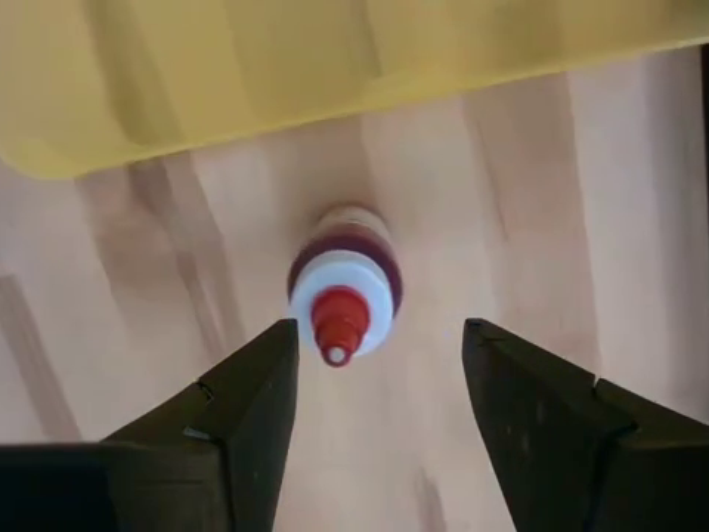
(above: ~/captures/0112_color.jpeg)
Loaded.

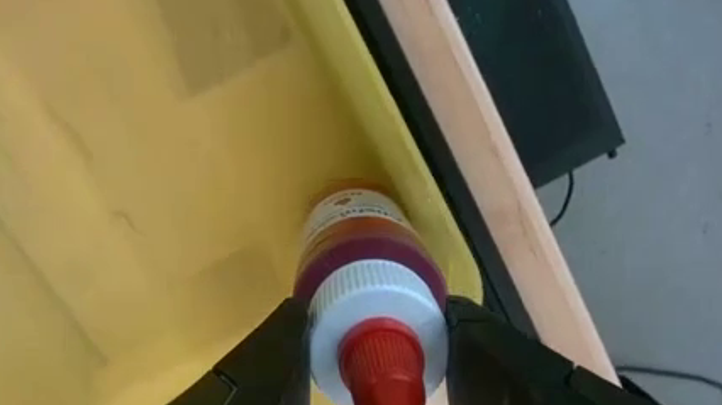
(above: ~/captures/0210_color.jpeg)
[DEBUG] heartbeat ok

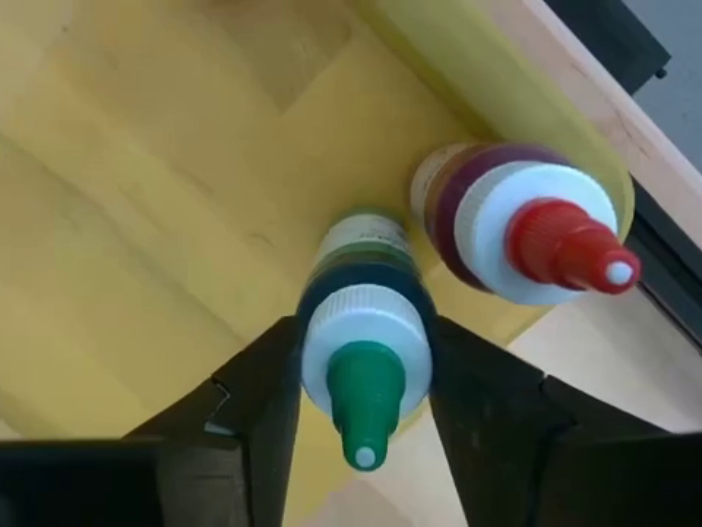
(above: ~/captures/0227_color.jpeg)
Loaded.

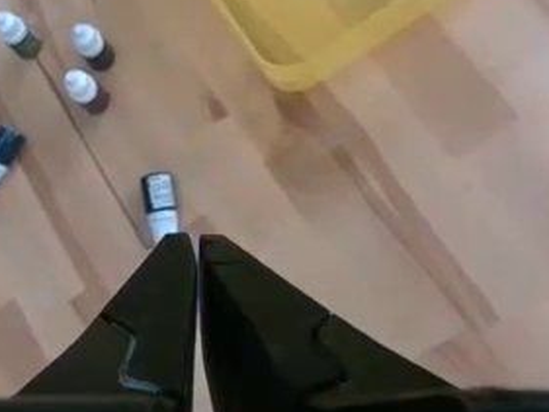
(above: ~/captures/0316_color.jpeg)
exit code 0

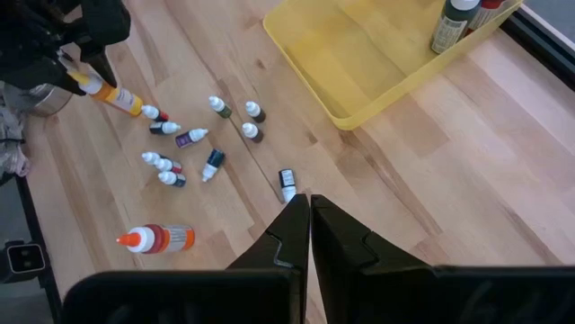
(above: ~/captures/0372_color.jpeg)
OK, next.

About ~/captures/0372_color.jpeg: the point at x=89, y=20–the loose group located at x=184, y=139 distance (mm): 178
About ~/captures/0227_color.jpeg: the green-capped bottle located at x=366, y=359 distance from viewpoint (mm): 89
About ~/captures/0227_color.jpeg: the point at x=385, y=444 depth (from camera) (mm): 80
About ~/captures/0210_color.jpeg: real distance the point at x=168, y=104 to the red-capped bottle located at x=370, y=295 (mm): 123
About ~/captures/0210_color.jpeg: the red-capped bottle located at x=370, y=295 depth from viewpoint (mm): 98
